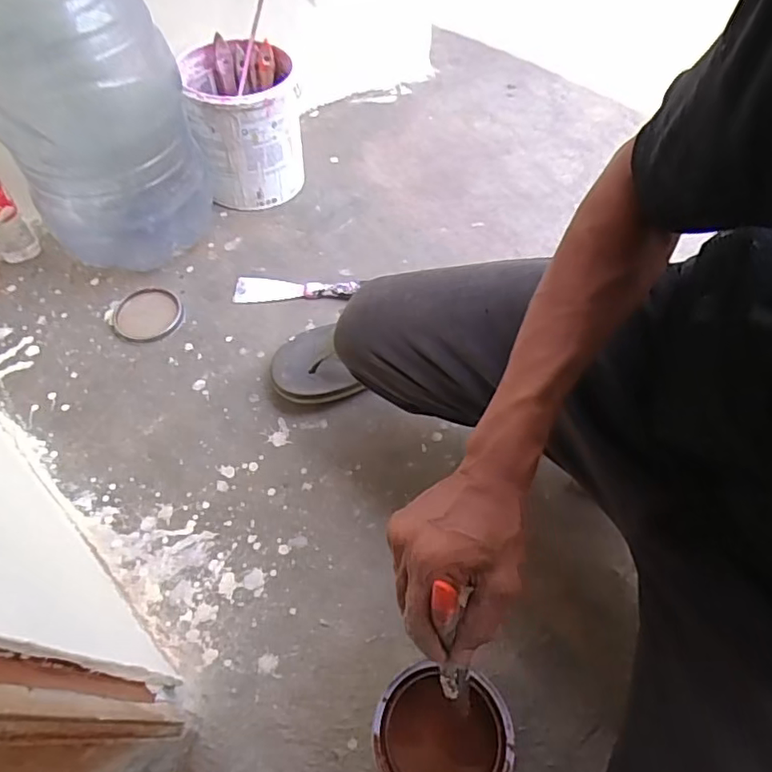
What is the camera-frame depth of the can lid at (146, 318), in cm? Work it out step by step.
Opposite edges: (111, 316), (183, 316)
Physical size parallel to the image plane: about 10.4 cm
Size in the image = 183 - 111 = 72 px
Focal length: about 570 px
Distance = focal length * physical size / size in the image = 570 * 10.4 / 72 = 82.3 cm
